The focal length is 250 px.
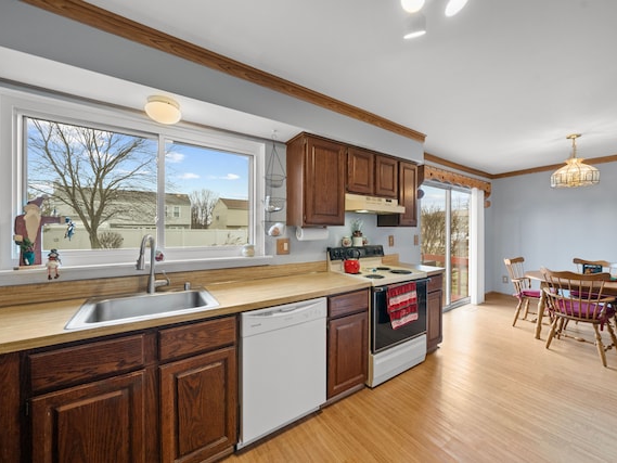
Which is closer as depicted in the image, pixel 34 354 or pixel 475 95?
pixel 34 354

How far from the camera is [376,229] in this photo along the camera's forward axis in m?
2.93

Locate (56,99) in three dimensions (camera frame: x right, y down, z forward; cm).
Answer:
(-143, -76, 155)

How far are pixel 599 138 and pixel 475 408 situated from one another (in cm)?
343

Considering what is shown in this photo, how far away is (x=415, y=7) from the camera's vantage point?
2.97 ft

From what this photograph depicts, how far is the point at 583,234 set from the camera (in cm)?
378

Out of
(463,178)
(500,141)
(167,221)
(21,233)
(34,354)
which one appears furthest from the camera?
(463,178)

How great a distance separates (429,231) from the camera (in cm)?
376

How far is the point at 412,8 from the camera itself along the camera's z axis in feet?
2.96

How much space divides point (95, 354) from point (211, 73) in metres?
1.64

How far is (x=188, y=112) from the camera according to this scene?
1.78 meters

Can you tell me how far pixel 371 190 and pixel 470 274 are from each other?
3105 millimetres

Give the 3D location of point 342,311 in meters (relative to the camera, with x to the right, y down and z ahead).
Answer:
(0.26, 0.59, 1.86)

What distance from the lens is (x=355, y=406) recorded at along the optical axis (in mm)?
1853

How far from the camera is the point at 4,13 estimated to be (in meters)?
1.23

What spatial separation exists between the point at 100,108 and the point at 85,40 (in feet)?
1.33

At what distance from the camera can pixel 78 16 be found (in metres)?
1.33

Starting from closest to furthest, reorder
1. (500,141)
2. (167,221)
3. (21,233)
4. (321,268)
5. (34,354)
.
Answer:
(34,354), (21,233), (167,221), (321,268), (500,141)

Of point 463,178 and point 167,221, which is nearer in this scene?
point 167,221

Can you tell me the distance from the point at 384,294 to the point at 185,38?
2.15 metres

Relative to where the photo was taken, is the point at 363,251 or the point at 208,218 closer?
the point at 208,218

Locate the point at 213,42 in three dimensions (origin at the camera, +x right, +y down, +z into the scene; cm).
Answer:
(-55, -111, 154)

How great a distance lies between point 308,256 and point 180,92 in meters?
1.55
